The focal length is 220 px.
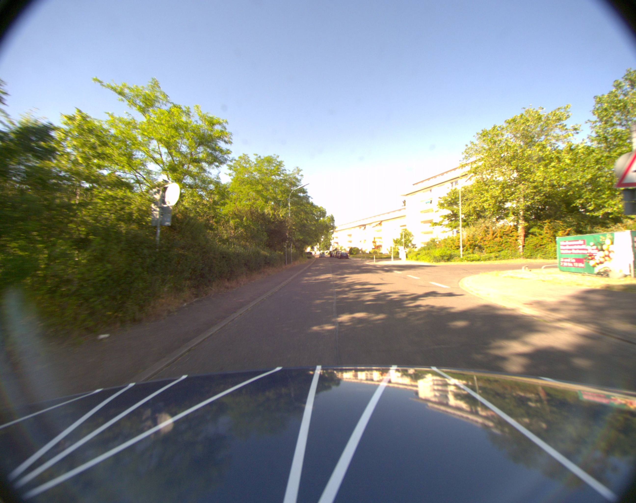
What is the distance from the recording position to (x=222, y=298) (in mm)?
8076

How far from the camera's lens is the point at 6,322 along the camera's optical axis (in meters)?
3.06

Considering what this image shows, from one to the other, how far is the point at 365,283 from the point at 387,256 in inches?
952

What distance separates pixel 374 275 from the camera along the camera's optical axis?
11725 mm

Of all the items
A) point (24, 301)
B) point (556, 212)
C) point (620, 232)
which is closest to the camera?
point (24, 301)

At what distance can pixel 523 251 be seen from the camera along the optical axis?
74.5ft

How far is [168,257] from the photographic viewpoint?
6103mm

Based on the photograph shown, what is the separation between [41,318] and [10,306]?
461 millimetres

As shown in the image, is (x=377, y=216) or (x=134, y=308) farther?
(x=377, y=216)

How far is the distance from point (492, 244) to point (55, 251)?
99.6 ft

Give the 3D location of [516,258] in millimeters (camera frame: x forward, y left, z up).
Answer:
(19555, -17274, -351)

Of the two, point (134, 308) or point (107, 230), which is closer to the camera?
point (134, 308)

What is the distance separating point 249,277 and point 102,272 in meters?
7.63

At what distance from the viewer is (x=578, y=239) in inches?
419

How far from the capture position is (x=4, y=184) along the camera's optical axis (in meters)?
3.32

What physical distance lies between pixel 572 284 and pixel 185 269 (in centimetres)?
1197

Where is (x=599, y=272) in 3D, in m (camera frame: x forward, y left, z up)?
(8.51, -10.68, -0.68)

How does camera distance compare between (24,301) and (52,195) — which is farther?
(52,195)

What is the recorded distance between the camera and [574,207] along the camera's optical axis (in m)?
25.9

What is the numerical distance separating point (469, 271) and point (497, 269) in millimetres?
1444

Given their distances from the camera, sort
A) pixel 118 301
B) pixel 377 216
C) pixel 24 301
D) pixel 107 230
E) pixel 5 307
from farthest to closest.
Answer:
pixel 377 216
pixel 107 230
pixel 118 301
pixel 24 301
pixel 5 307

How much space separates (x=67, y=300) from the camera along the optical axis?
3.80 metres

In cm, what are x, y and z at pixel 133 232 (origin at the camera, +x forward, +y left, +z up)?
(595, 496, 57)
